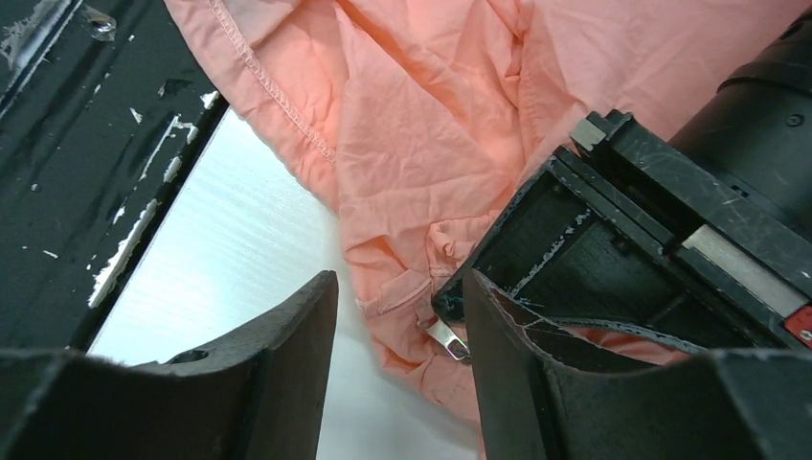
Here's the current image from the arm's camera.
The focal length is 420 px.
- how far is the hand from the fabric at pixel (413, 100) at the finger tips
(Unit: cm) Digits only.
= 7.9
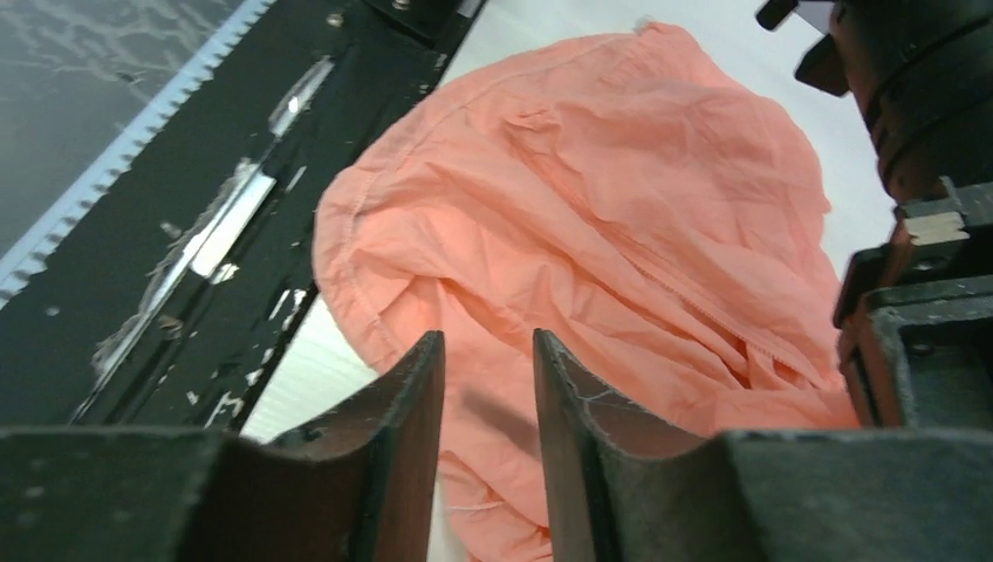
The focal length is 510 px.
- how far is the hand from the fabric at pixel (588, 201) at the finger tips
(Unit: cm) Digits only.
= 23.2
